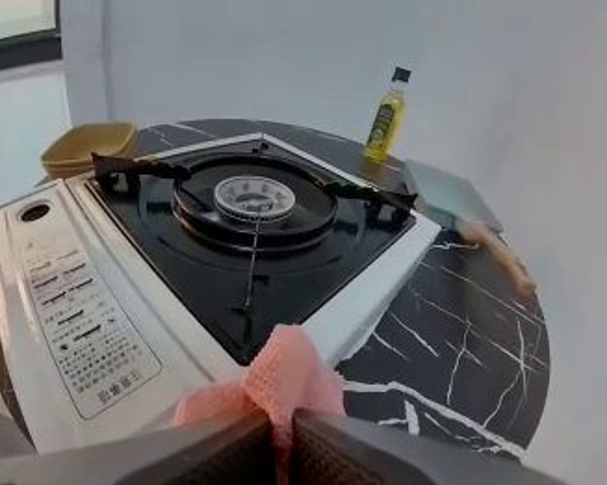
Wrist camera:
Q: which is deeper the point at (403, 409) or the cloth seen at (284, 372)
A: point at (403, 409)
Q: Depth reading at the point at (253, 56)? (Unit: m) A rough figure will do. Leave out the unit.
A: 0.83
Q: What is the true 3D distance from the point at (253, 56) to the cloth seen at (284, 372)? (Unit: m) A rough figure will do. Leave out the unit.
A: 1.00
